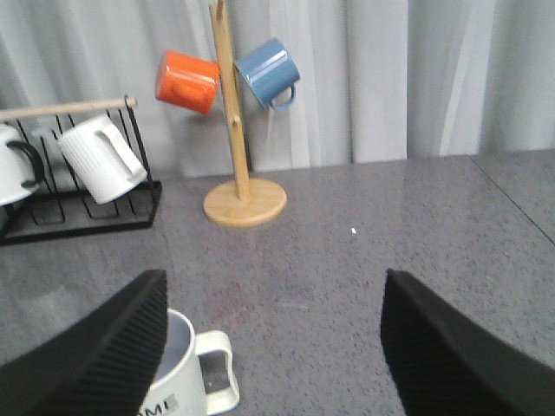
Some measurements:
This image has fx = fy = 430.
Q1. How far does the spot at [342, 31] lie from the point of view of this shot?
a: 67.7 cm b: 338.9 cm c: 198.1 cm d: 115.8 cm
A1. a

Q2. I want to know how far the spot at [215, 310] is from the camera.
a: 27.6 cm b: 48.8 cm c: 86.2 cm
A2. b

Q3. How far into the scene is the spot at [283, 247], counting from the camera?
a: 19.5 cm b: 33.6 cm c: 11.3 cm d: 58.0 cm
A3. d

